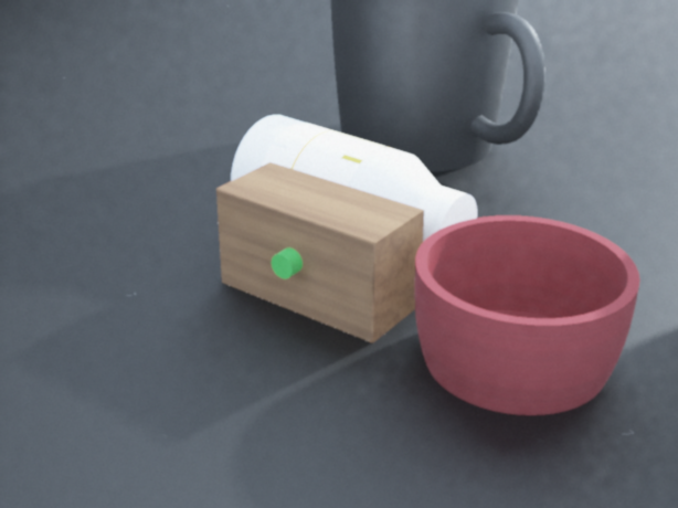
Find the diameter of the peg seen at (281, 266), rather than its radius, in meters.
0.01 m.
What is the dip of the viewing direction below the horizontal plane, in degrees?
29 degrees.
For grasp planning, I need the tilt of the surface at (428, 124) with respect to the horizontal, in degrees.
84 degrees.
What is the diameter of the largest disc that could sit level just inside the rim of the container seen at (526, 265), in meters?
0.07 m.
